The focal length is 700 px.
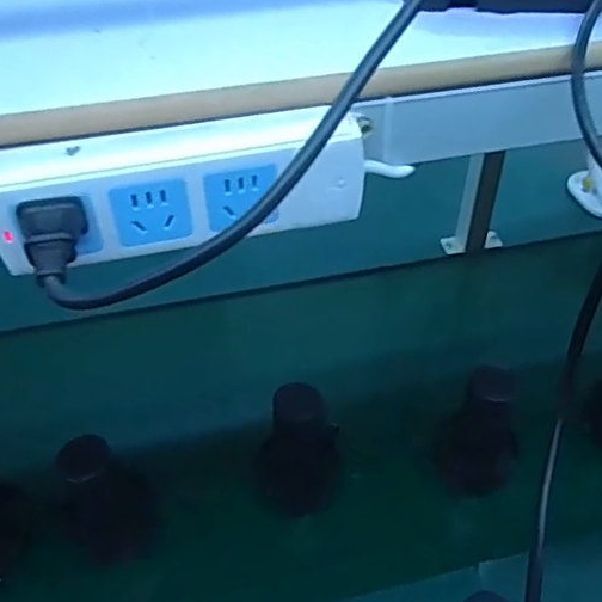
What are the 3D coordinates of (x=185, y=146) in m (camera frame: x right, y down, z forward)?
(-0.052, -0.070, 0.312)

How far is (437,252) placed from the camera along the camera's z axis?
3.764 feet

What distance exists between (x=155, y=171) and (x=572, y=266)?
1067mm

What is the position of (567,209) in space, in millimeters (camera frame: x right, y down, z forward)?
(462, -158, 1197)

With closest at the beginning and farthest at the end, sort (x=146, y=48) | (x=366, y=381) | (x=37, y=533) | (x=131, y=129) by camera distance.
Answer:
1. (x=131, y=129)
2. (x=146, y=48)
3. (x=37, y=533)
4. (x=366, y=381)

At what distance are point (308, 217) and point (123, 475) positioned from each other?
0.564 metres

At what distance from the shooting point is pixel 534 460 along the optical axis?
2.704 ft

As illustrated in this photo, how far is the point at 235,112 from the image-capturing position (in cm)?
33.0

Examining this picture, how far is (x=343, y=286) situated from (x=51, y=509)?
1.781ft

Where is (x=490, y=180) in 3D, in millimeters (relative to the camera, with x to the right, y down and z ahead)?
(293, -186, 1072)

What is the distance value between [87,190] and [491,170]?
0.866 meters

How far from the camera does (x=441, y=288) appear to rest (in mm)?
1177

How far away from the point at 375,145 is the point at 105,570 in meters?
0.641

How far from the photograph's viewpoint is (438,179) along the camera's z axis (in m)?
1.091

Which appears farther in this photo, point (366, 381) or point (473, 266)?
point (473, 266)

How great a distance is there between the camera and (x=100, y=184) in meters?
0.302

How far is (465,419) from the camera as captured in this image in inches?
33.53

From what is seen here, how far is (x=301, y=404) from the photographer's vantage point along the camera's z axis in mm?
751

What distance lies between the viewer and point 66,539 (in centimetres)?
77.4

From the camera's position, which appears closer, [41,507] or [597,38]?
[597,38]

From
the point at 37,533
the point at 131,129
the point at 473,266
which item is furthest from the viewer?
the point at 473,266

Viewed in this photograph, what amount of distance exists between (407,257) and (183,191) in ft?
2.765

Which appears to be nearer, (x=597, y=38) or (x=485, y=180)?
(x=597, y=38)
